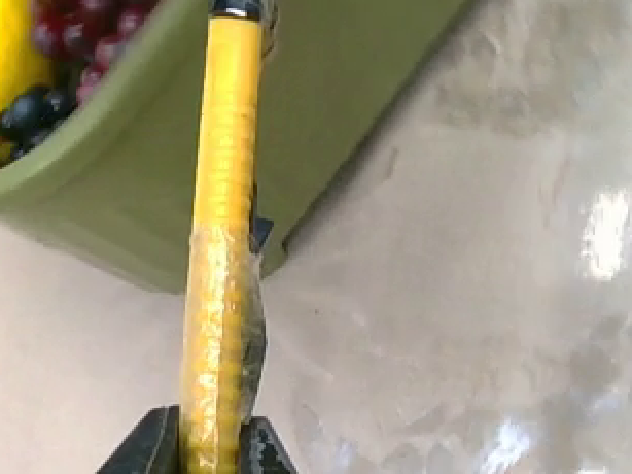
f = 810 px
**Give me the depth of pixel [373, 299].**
37cm

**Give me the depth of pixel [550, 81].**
38cm

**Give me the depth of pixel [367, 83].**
36cm

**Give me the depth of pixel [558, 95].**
37cm

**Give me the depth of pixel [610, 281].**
33cm

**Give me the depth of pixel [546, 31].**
39cm

